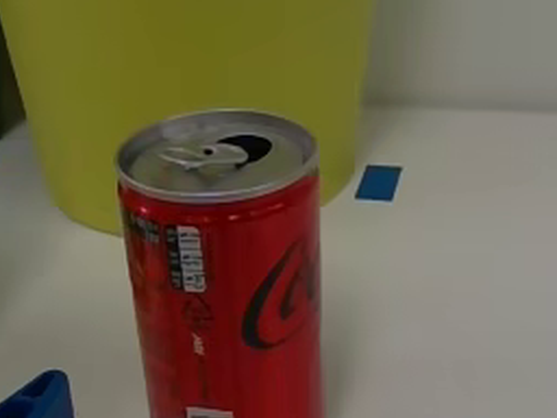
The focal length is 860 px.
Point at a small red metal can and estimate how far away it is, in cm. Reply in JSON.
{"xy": [223, 303], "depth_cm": 21.2}
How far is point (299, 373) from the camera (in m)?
0.23
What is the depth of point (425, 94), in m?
0.53
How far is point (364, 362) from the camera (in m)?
0.30
